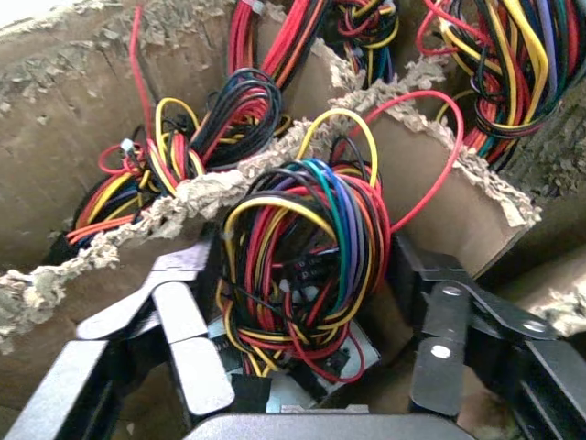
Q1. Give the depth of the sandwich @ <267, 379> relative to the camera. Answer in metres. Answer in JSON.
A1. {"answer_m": null}

Q2. What is the distance between the camera and point <254, 365>? Answer in metres. Answer in JSON.
A2. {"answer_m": 0.17}

Q3. camera to the ragged cardboard divider @ <188, 197> distance pls
Answer in metres. Answer in JSON.
A3. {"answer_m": 0.14}

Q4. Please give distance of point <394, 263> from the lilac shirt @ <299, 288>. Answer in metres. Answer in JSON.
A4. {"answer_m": null}

Q5. Looking at this photo, what's the depth of point <545, 358>? Answer in metres. Answer in JSON.
A5. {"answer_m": 0.09}

